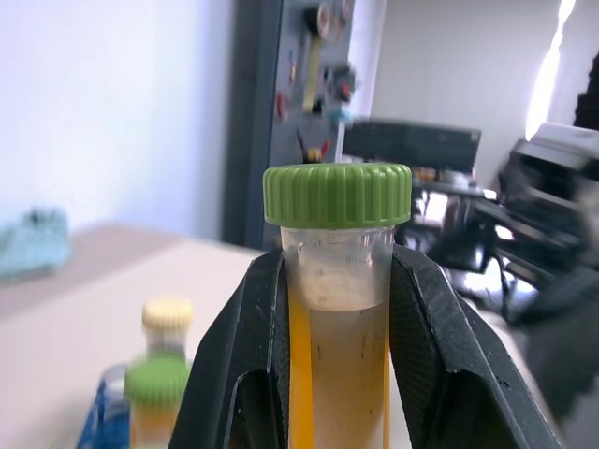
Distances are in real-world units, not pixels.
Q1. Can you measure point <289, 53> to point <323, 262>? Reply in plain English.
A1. approx 1168mm

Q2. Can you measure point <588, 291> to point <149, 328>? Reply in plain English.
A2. approx 1011mm

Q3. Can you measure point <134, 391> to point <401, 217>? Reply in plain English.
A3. approx 175mm

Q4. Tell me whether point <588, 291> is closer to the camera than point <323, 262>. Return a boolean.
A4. False

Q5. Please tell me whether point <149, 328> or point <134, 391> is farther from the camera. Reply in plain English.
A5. That's point <149, 328>.

